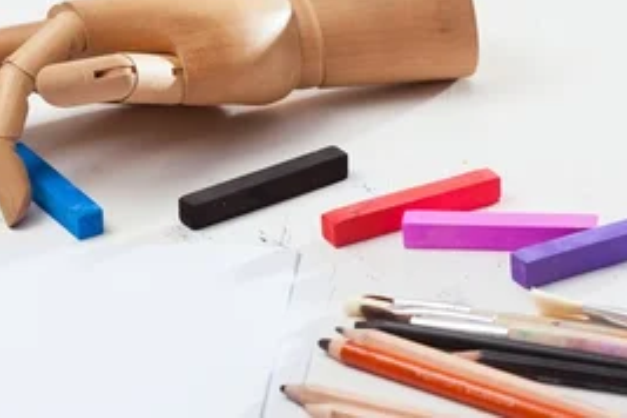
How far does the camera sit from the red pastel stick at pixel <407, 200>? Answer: Roughly 39.8in
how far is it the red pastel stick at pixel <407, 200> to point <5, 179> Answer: Roughly 5.3in
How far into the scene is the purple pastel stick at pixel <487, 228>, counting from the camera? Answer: Roughly 39.0in
